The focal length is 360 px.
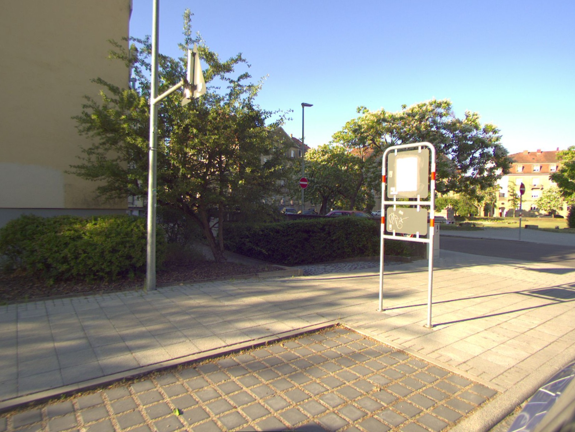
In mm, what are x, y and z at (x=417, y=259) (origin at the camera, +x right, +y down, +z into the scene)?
(3591, 1146, 10208)

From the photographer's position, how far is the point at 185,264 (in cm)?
721

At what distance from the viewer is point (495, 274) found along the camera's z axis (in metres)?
8.34

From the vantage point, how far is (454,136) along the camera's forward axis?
27.2m

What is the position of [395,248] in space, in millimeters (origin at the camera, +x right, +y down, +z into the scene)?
(3147, 904, 10743)

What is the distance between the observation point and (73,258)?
17.3 ft

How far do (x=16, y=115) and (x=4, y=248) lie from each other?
252 centimetres

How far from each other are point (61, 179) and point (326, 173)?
112 feet

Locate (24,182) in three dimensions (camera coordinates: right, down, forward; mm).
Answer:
(-5255, -637, 6811)

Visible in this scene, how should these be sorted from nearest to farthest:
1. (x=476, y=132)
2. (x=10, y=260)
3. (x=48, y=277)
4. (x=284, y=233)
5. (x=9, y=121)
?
(x=48, y=277) → (x=10, y=260) → (x=9, y=121) → (x=284, y=233) → (x=476, y=132)

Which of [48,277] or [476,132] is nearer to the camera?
[48,277]

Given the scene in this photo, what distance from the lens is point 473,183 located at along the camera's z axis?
3133 cm

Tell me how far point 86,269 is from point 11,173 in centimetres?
305

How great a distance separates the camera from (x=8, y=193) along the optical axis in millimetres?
6639

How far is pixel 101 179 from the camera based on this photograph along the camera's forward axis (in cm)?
738

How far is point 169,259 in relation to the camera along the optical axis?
745cm

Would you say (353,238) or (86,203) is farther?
(353,238)

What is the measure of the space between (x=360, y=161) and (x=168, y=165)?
109 feet

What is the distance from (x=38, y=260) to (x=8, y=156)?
2483 millimetres

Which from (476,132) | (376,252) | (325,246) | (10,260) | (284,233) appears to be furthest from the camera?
(476,132)

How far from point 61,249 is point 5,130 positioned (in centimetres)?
320

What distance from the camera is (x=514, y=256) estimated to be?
12300mm

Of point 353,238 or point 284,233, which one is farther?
point 284,233
